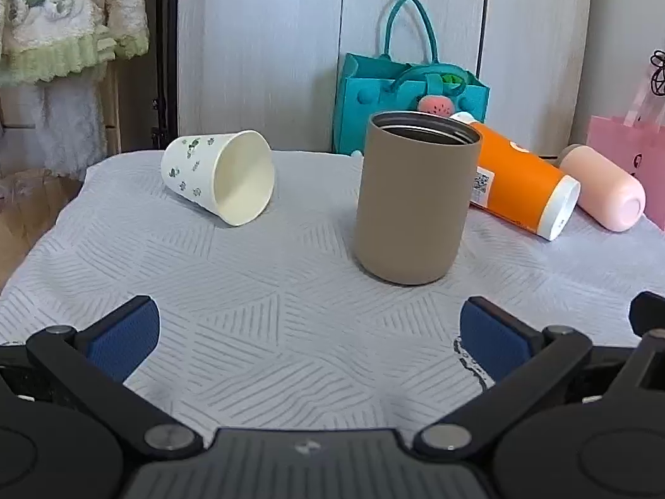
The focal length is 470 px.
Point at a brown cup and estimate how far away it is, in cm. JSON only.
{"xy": [419, 167], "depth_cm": 26.8}
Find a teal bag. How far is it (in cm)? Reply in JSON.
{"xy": [374, 84], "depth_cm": 82.7}
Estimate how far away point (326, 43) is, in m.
0.975
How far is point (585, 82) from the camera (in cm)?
111.1
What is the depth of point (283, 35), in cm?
95.4
